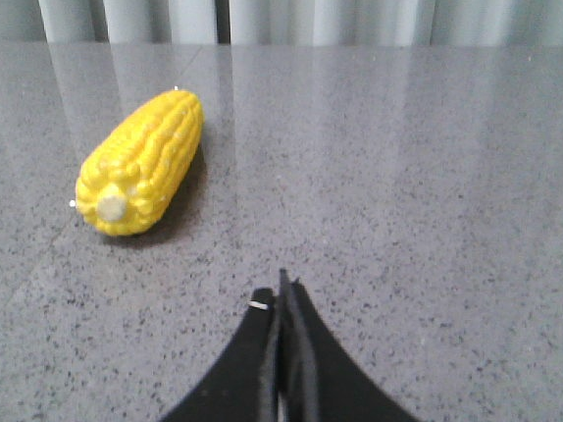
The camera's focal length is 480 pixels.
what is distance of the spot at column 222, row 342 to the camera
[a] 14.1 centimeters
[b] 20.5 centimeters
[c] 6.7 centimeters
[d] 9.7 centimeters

b

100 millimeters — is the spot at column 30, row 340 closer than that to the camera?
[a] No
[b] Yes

a

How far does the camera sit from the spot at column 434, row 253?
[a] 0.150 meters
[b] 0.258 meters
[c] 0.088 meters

b

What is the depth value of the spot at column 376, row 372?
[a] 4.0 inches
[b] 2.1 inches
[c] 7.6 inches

c

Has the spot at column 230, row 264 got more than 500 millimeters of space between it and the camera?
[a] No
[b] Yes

a

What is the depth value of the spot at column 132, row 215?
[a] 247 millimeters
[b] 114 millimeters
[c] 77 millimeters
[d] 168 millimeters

a

